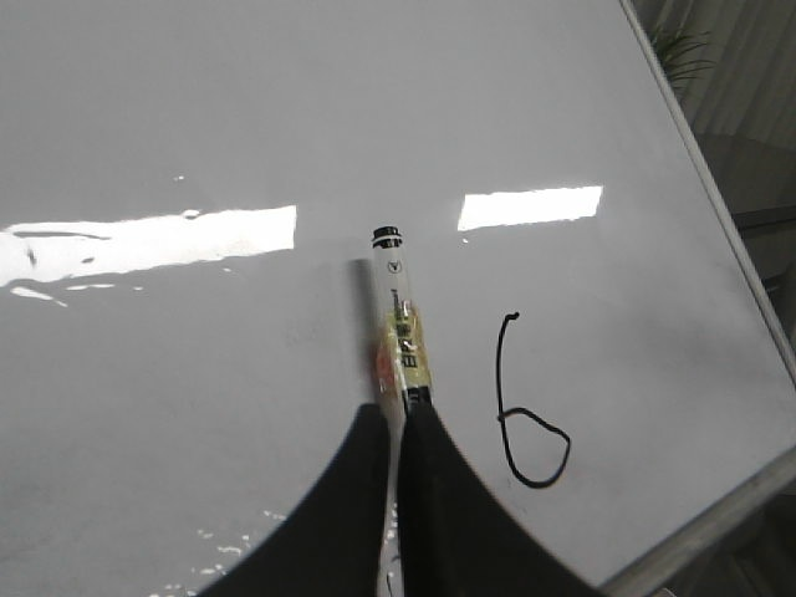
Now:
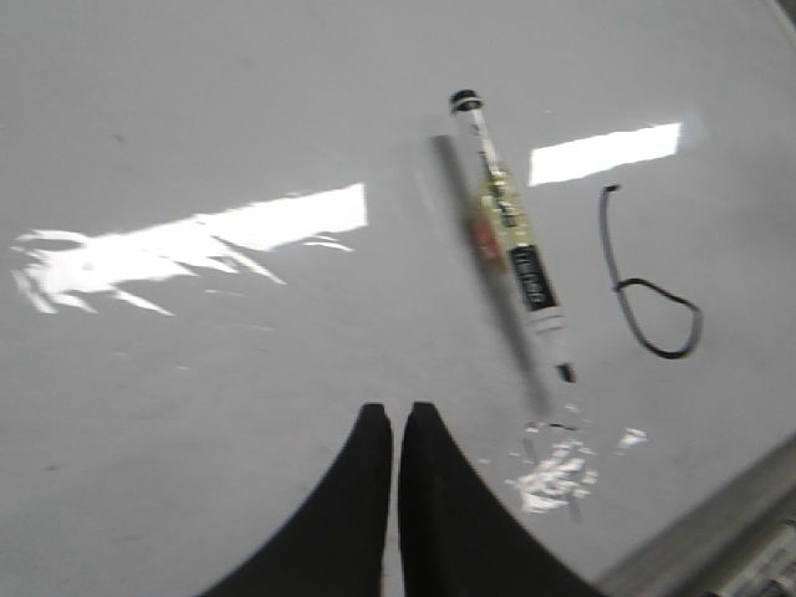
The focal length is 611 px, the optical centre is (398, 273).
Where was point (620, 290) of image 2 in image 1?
[502, 419]
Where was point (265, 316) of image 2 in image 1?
[154, 446]
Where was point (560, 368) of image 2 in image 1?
hidden
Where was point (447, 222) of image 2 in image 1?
[350, 348]
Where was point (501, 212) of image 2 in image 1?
[403, 351]
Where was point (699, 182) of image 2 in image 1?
[590, 313]
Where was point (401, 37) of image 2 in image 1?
[332, 157]
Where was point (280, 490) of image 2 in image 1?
out of view
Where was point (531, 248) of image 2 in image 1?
[425, 388]
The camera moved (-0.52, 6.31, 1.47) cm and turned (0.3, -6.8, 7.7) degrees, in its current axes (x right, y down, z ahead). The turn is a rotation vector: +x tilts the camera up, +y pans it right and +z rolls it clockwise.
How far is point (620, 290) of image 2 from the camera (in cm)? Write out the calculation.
In image 1: (502, 419)
Lens distortion: small
Without the rotation = (502, 419) rotated by (-0.3, 6.8, -7.7) degrees = (598, 406)
Disparity in y = 406 - 290 = 116 px
Pixels from centre = 406 - 273 = 133 px
Depth = (focal length · move down - pixels from centre · move ahead) / disparity = (611 · 6.31 - 133 · 1.47) / 116 = (3855.41 - 195.51) / 116 = 3659.9 / 116 = 31.6 cm
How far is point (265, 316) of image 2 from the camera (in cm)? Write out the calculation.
In image 1: (154, 446)
Lens distortion: small
Without the rotation = (154, 446) rotated by (-0.3, 6.8, -7.7) degrees = (258, 468)
Disparity in y = 468 - 316 = 152 px
Pixels from centre = 468 - 273 = 195 px
Depth = (focal length · move down - pixels from centre · move ahead) / disparity = (611 · 6.31 - 195 · 1.47) / 152 = (3855.41 - 286.65) / 152 = 3568.76 / 152 = 23.5 cm
